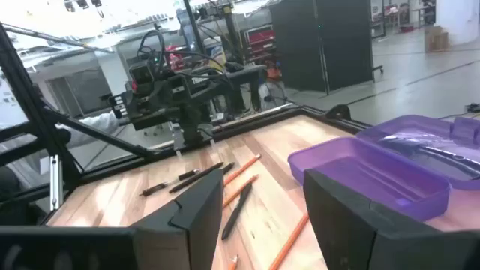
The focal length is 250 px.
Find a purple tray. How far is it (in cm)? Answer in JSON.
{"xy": [379, 173], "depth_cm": 39.9}
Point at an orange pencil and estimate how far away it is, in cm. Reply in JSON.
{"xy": [294, 235], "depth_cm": 32.3}
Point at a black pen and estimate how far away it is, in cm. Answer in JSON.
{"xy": [232, 220], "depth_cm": 38.0}
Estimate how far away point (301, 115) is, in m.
0.803
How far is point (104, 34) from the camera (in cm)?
401.8
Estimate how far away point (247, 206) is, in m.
0.412
